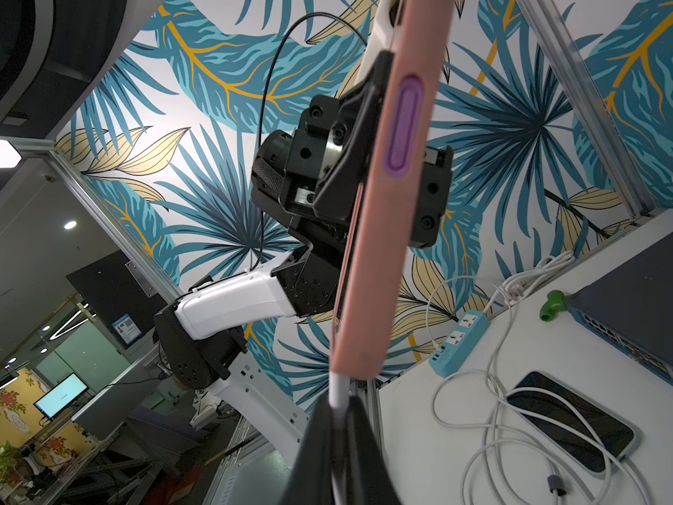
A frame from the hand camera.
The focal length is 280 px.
<question>How far is pixel x=552, y=186 located from pixel x=588, y=403, in cm?</question>
<answer>43.9 cm</answer>
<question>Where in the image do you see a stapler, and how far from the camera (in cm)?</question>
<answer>I can't answer that: there isn't a stapler in the photo.</answer>
<question>Is there a plug in view? Write 1 for yes and 0 for no.</question>
<answer>1</answer>
<question>camera to pixel x=210, y=295 longer than camera to pixel x=528, y=200? Write 1 for yes and 0 for no.</question>
<answer>0</answer>
